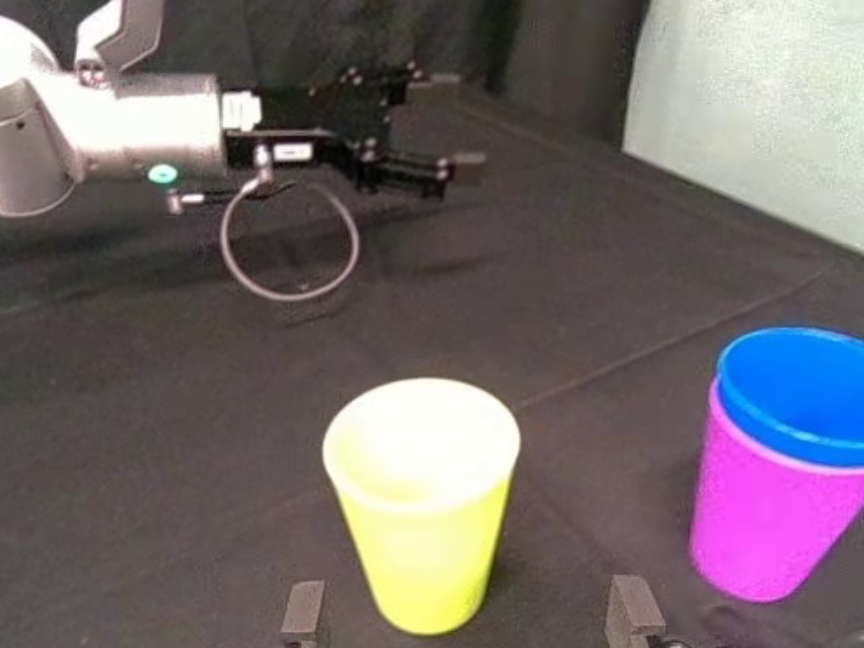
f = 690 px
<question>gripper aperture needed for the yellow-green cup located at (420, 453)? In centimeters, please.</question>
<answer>approx. 5.6 cm</answer>
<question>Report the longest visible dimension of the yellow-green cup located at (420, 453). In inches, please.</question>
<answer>approx. 3.6 in</answer>
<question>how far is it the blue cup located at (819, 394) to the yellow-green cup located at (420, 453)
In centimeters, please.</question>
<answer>approx. 15.1 cm</answer>
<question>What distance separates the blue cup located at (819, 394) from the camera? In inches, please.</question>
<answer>approx. 10.0 in</answer>
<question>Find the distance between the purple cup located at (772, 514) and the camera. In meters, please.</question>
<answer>approx. 0.231 m</answer>
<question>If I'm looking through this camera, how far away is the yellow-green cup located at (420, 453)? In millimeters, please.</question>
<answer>approx. 261 mm</answer>
